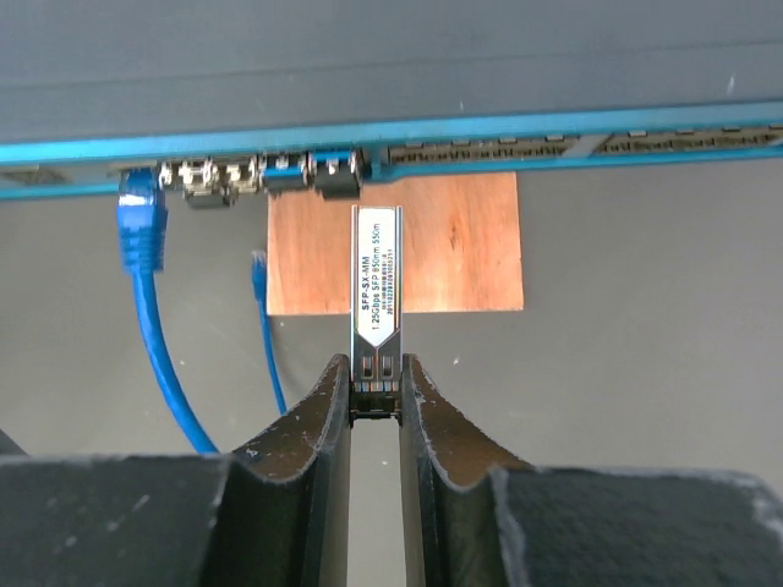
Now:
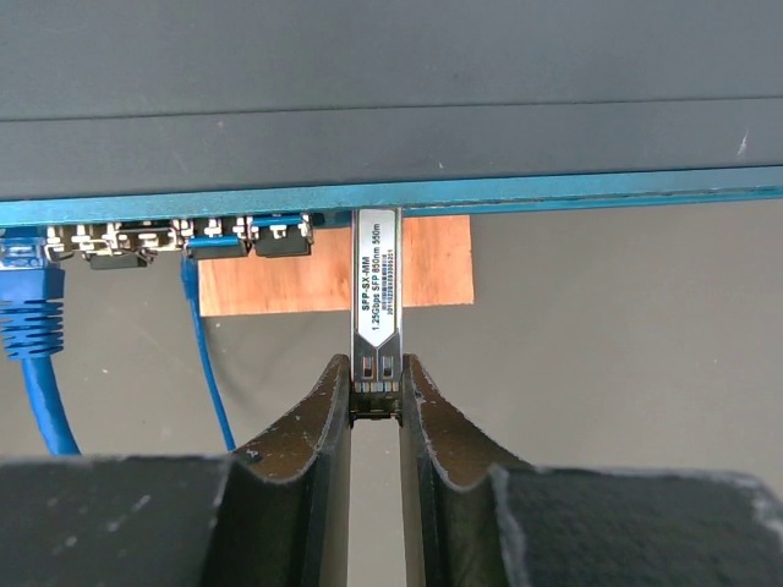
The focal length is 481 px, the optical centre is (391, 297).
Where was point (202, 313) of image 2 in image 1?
[268, 312]
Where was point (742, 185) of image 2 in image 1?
[732, 119]
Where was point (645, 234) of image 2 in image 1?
[701, 244]
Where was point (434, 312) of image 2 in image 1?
[485, 317]
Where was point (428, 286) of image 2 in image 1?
[479, 292]
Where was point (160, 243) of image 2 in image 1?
[242, 177]
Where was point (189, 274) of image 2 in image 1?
[258, 276]
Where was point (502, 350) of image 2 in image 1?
[552, 356]
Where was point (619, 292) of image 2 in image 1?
[675, 303]
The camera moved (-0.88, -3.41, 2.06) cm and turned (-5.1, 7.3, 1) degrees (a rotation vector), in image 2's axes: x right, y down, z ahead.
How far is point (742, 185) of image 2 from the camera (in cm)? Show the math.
In image 1: (732, 119)
Lens distortion: small
Without the rotation = (732, 119) rotated by (5.1, -7.3, -1) degrees = (654, 79)
Shift in y = 79 − 185 = -106 px
Pixels from centre = 79 − 297 = -218 px
Depth = (focal length × move down − pixels from centre × move ahead) ÷ shift = (481 × (-3.41) − (-218) × 2.06) ÷ (-106) = (-1640.21 − (-449.08)) ÷ (-106) = -1191.13 ÷ (-106) = 11.2 cm
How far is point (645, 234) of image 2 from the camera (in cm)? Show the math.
In image 1: (701, 244)
Lens distortion: small
Without the rotation = (701, 244) rotated by (5.1, -7.3, -1) degrees = (623, 201)
Shift in y = 201 − 234 = -33 px
Pixels from centre = 201 − 297 = -96 px
Depth = (focal length × move down − pixels from centre × move ahead) ÷ shift = (481 × (-3.41) − (-96) × 2.06) ÷ (-33) = (-1640.21 − (-197.76)) ÷ (-33) = -1442.45 ÷ (-33) = 43.7 cm
